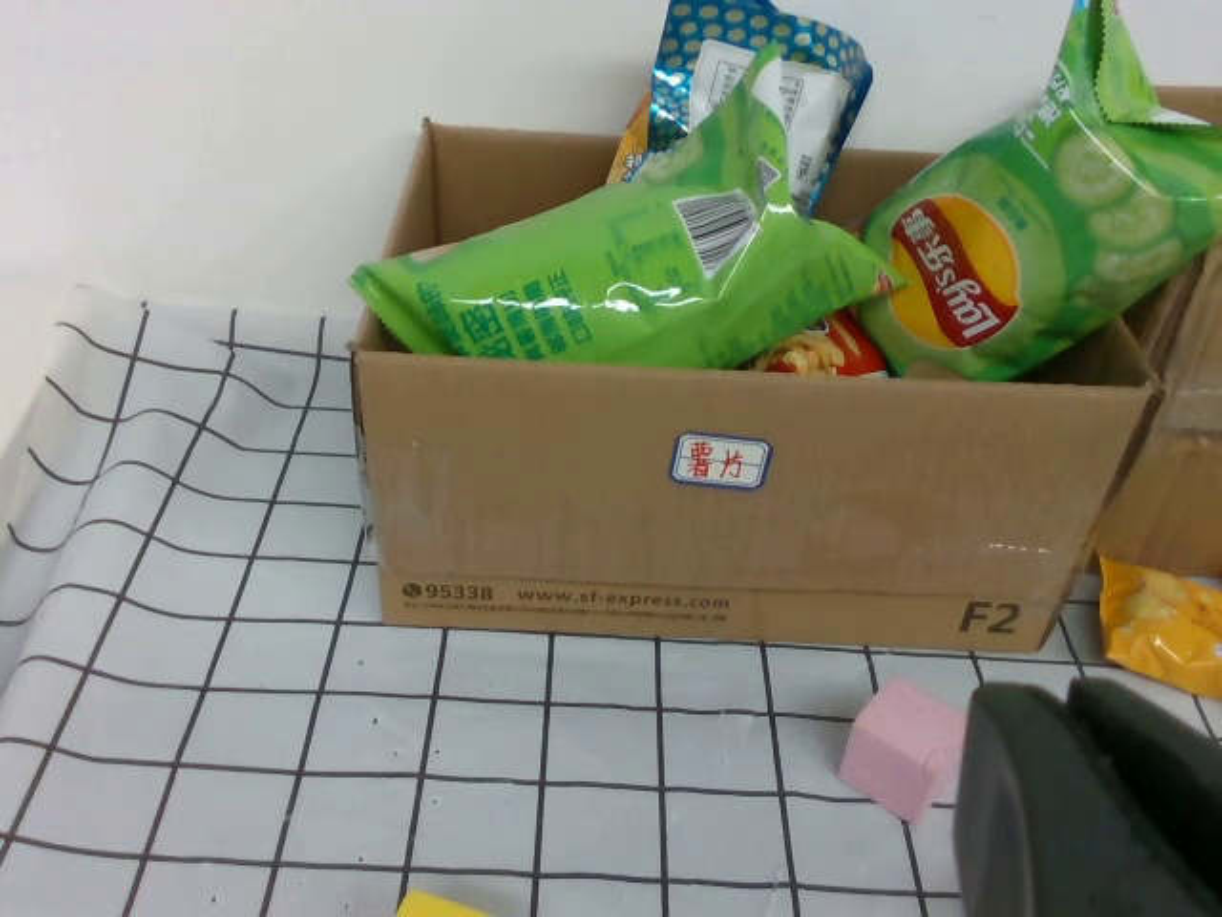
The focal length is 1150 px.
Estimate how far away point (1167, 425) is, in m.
0.507
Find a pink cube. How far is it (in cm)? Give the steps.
Position in the image: (902, 749)
Edge pixels: (880, 804), (936, 697)
Size in pixels = sqrt((936 - 880)**2 + (804 - 697)**2) = 121 px
True size ~ 4.8 cm
Distance = focal length * true size / size in pixels = 1150 * 4.8 / 121 = 45.6 cm
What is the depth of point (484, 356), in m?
0.452
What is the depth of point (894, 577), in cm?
49.9
